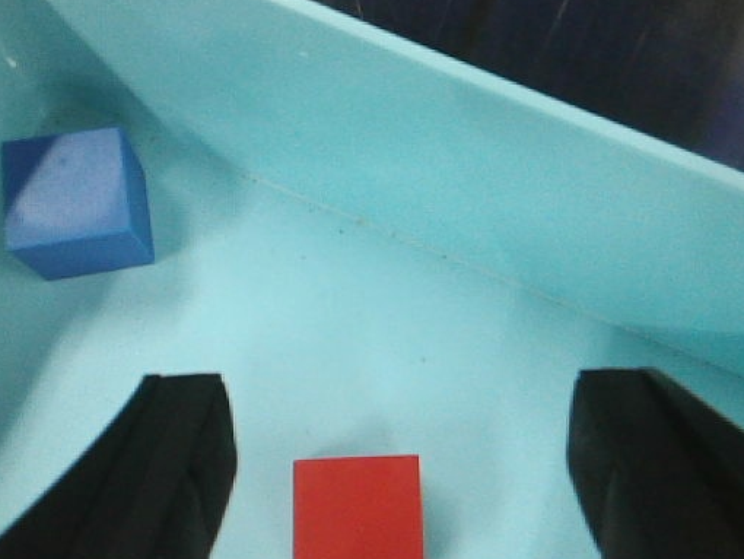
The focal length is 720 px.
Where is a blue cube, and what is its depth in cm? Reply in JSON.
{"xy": [78, 221], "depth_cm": 21.9}
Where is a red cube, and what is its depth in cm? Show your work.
Position in the image: (356, 504)
Edges: (296, 530), (422, 524)
Span in the image = √((422 - 296)² + (530 - 524)²) = 126 px
Real span ≈ 3.5 cm
Distance from the camera = focal length · real span / span in the image = 720 · 3.5 / 126 = 20.0 cm
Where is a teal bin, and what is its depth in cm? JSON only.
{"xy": [403, 241], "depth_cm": 26.7}
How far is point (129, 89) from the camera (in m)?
0.241
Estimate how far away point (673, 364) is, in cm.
26.3
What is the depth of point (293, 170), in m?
0.250
